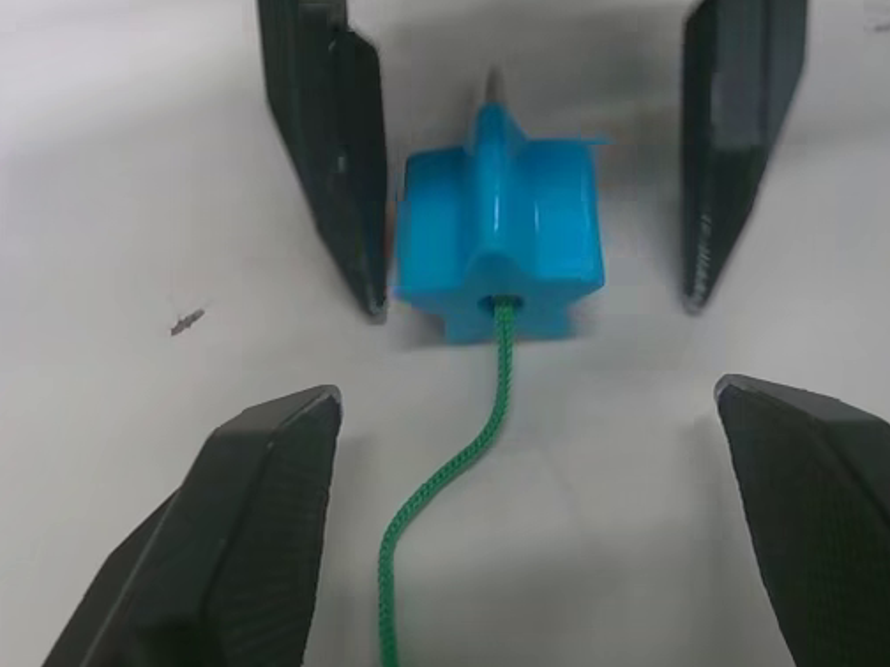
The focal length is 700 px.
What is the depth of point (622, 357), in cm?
12.1
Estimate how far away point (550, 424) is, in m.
0.118
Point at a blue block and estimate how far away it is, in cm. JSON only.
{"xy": [502, 244], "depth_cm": 10.1}
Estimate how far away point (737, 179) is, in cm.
10.8
